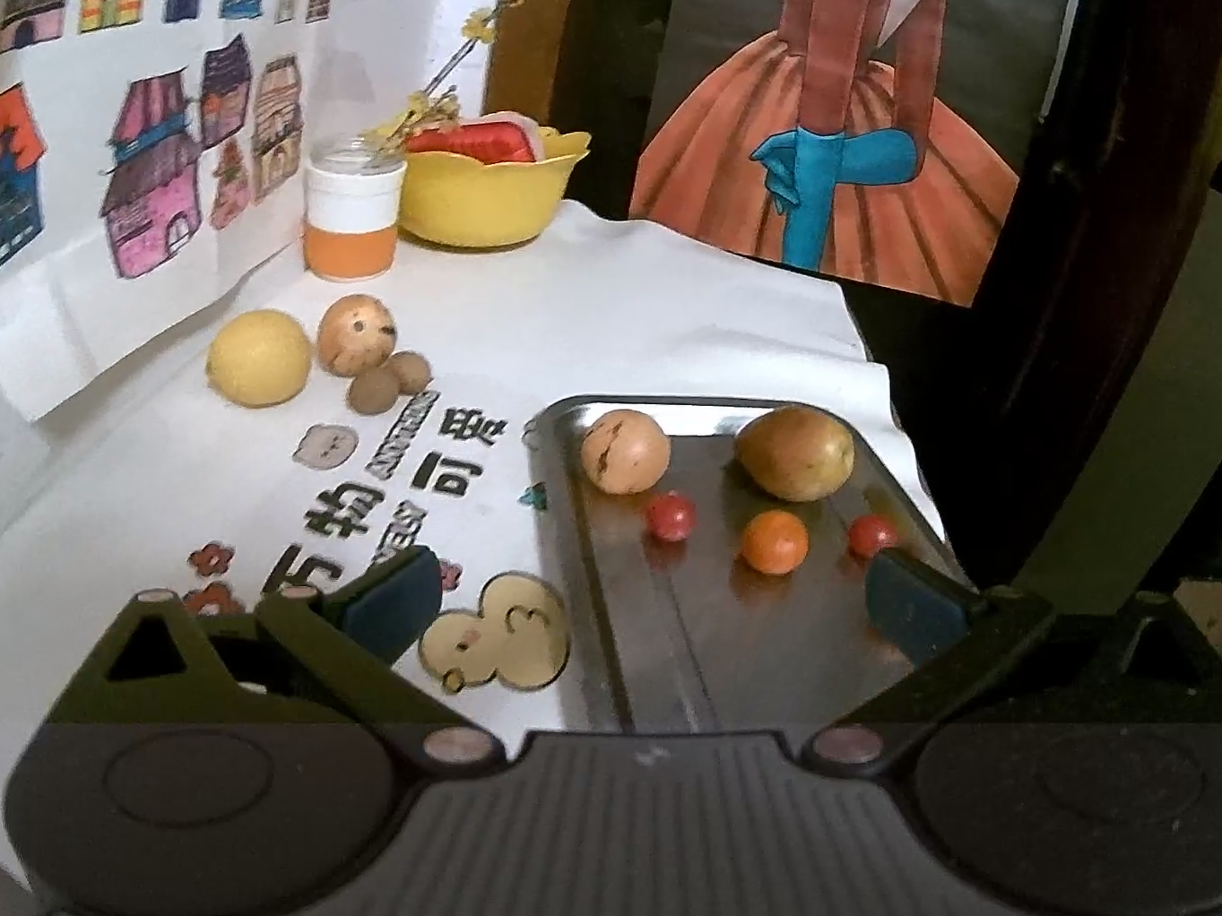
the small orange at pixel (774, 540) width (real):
33 millimetres
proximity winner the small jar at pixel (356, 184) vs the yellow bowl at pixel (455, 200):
the small jar
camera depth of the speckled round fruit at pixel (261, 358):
322 millimetres
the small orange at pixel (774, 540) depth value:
311 millimetres
